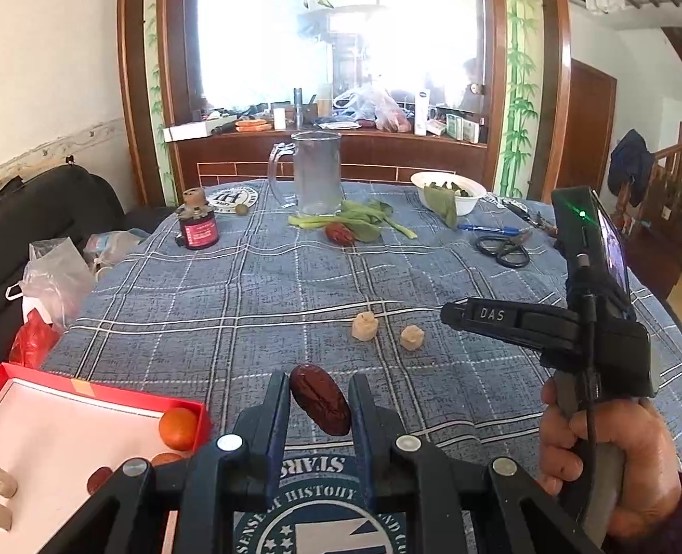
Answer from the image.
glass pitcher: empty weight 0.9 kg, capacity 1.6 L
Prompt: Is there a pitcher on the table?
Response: Yes, a clear one.

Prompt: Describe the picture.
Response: A black gripper holds a dark red, wrinkled date-like item over a cloth-covered table in a room, while a hand on the right holds another device.

Prompt: How distant is the orange fruit @ (178, 429) from the red box @ (78, 390)?
Response: 11.8 cm.

Prompt: How far away does the dark red date @ (320, 408) sit from the point where this was shot?
Response: 11.0 cm.

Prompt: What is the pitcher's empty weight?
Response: 0.9 kg

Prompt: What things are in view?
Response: A table with a blue checked cloth, a glass pitcher, a white bowl, green leafy stems, scissors, a jar, a red-edged box with fruit, and a hand holding a device.

